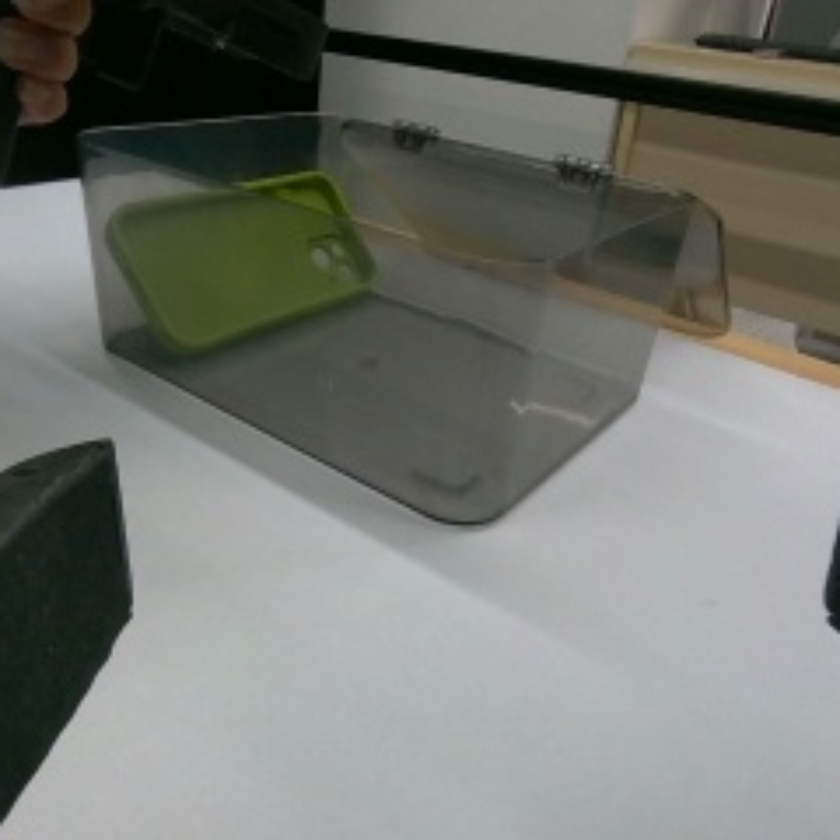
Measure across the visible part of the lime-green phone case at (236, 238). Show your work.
Physical size ~ 5.3 cm
Endpoints: (219, 186), (265, 325)
Apparent size = sqrt((265 - 219)**2 + (325 - 186)**2) = 146 px
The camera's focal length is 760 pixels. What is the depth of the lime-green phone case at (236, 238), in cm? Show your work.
Depth = focal length * physical size / apparent size = 760 * 5.3 / 146 = 27.6 cm
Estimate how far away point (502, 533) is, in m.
0.272
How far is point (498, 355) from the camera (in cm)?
23.8
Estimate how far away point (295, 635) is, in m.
0.221
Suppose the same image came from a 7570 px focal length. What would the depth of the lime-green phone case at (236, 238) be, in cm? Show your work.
Depth = focal length * physical size / apparent size = 7570 * 5.3 / 146 = 274.8 cm
